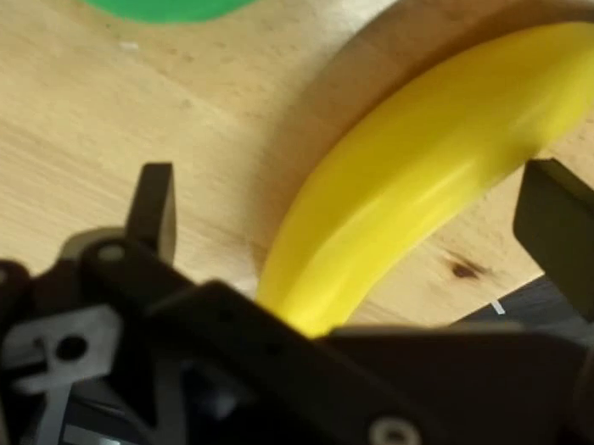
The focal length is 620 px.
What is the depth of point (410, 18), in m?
0.160
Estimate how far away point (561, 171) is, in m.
0.146
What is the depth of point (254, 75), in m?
0.176
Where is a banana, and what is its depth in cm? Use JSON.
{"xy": [479, 114], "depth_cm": 14.6}
